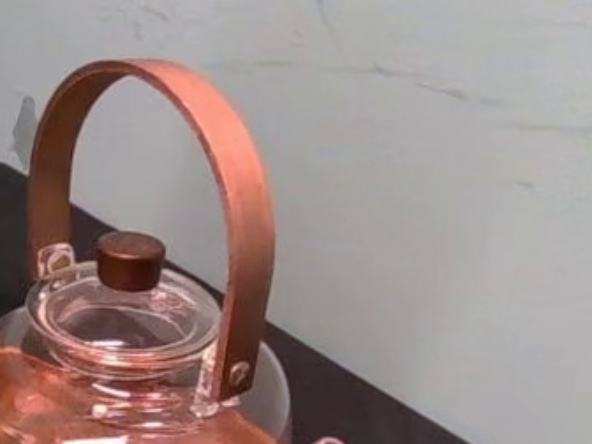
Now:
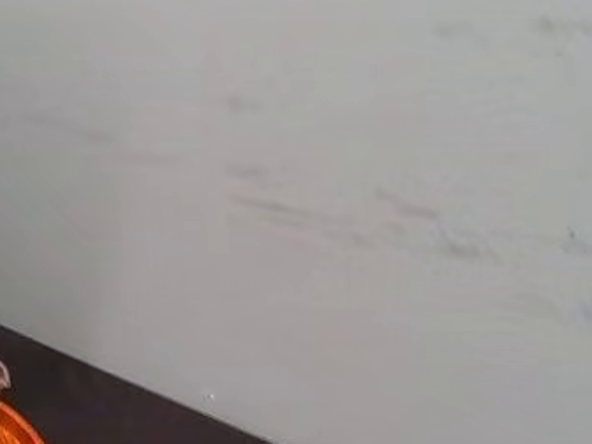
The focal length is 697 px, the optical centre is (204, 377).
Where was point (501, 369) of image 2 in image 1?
out of view
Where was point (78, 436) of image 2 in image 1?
out of view
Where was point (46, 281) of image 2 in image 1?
[357, 287]
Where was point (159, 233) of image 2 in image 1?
[547, 239]
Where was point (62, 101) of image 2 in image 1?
[421, 45]
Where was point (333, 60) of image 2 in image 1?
out of view
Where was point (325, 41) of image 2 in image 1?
out of view
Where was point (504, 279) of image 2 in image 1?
out of view
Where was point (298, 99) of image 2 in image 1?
out of view
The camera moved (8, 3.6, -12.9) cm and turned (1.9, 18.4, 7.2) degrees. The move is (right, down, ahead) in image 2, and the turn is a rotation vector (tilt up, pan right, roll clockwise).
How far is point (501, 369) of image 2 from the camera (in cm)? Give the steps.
Same point in image 1: out of view, so can't triangulate
Depth ~ 42.1 cm
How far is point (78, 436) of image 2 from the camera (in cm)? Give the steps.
Same point in image 1: out of view, so can't triangulate
Depth ~ 48.6 cm
